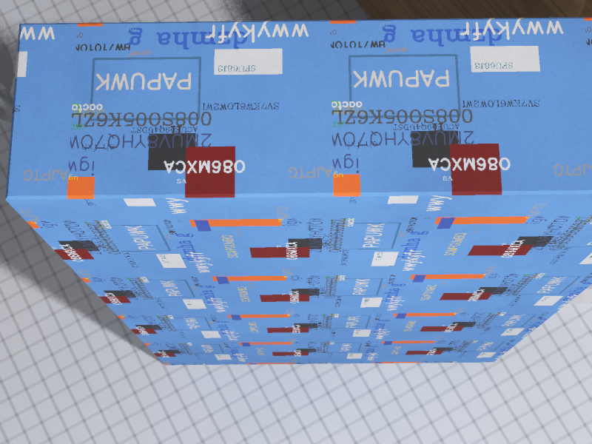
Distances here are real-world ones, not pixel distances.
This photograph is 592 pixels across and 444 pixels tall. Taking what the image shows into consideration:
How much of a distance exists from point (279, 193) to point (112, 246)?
73mm

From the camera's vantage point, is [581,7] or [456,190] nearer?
[456,190]

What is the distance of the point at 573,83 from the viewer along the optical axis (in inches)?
10.54

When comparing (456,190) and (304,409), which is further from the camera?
(304,409)

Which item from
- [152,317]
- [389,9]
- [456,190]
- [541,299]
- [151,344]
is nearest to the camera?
[456,190]

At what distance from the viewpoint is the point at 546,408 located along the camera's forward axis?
54.7 cm

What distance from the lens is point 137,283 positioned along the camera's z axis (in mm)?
357

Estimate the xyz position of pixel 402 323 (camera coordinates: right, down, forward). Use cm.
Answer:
(4.7, 4.5, 43.8)

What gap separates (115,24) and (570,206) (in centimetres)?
13.6

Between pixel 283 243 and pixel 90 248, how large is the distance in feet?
0.20

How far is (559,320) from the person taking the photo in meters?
0.56

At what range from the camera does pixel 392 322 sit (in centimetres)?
43.4

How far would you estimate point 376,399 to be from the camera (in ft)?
1.80

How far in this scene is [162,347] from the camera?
496mm

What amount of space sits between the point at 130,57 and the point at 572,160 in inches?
4.84

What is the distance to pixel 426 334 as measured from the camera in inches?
18.34

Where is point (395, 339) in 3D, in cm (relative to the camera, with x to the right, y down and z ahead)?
(4.8, 5.7, 47.7)

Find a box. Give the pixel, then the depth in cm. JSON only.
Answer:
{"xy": [312, 181], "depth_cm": 26.1}
